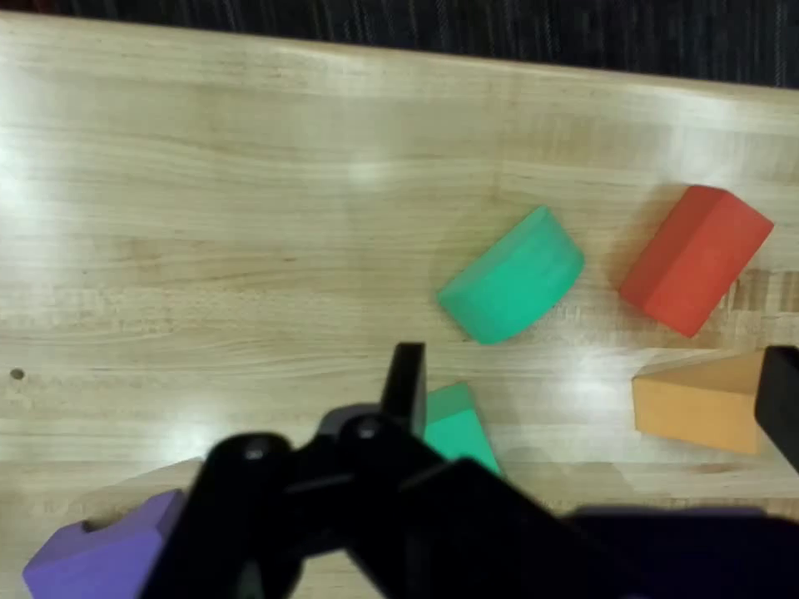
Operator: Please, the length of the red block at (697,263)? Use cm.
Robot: Approximately 7.7 cm.
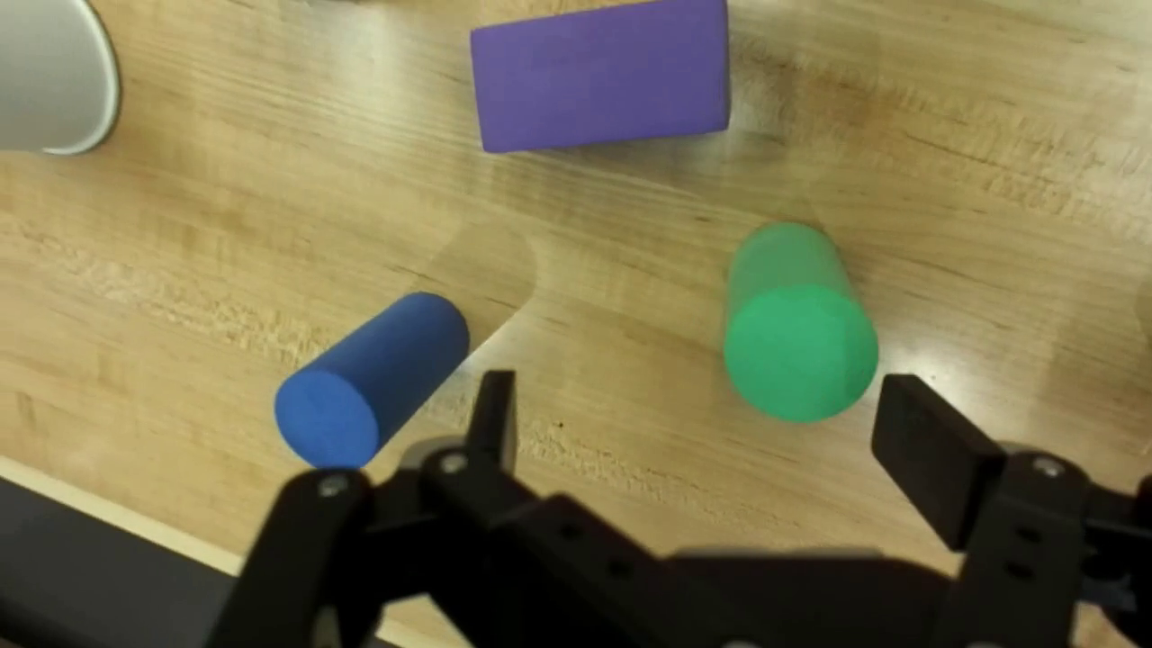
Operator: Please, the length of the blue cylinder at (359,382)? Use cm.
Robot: Approximately 8.5 cm.
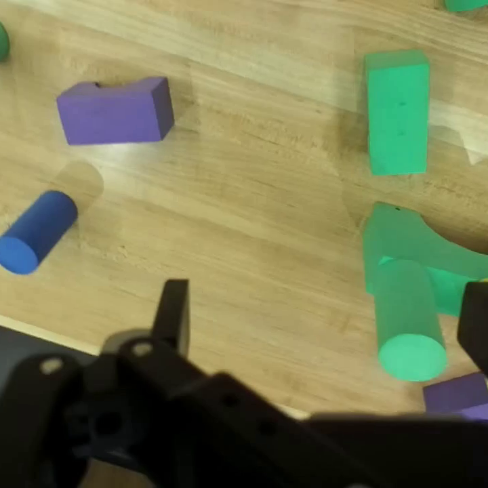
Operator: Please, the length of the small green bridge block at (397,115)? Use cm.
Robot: Approximately 8.1 cm.
